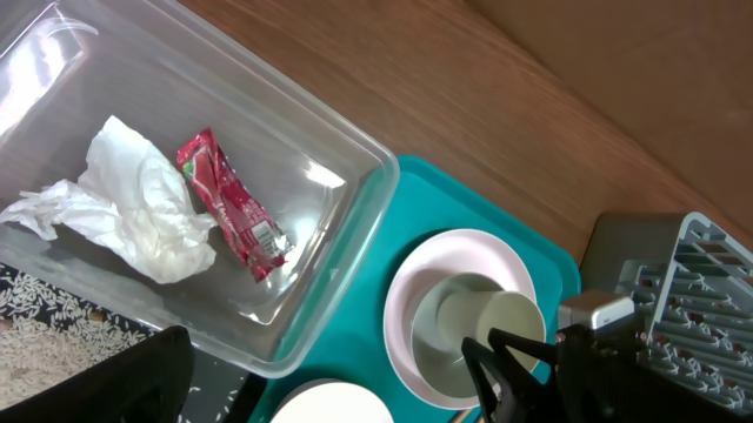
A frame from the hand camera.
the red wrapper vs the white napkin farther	red wrapper
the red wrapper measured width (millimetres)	36
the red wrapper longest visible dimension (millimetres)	129
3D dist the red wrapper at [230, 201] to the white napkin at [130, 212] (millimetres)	74
